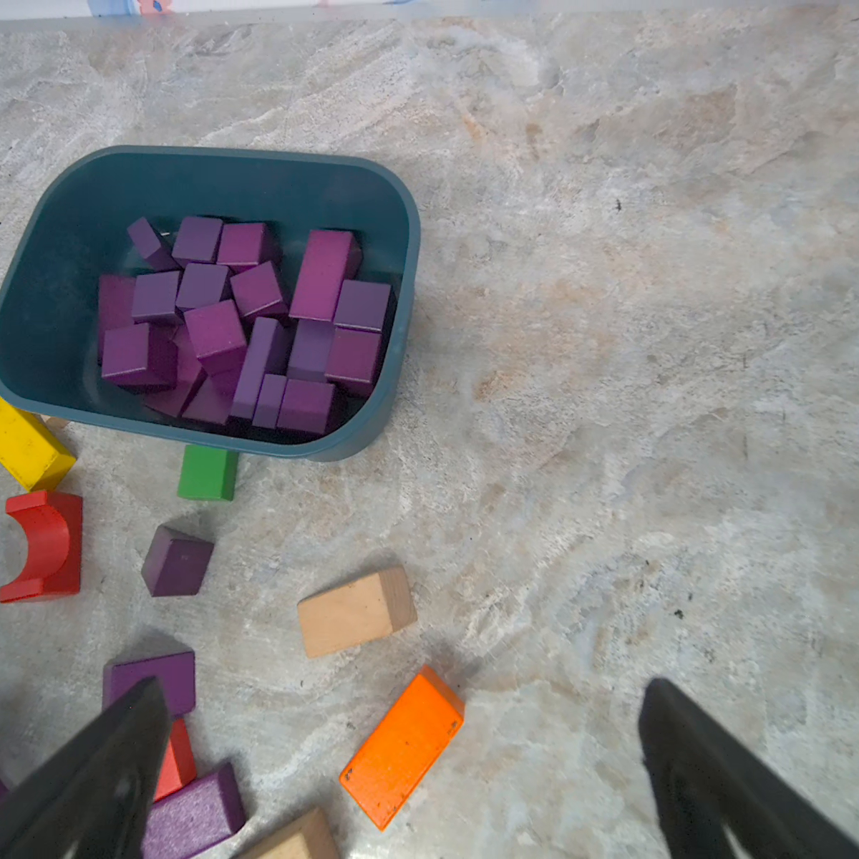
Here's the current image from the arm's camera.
Centering the tool tip on the dark teal plastic storage bin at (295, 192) calls for a sideways translation of 7 cm to the left.
To be level with the dark teal plastic storage bin, the gripper must still advance 26 cm.
I need to move sideways to line up with the green wooden cube at (209, 467), and the move is 13 cm to the left.
The axial distance from the jaws to the green wooden cube at (209, 467) is 19 cm.
The gripper's remaining advance to be level with the red block at (46, 514) is 18 cm.
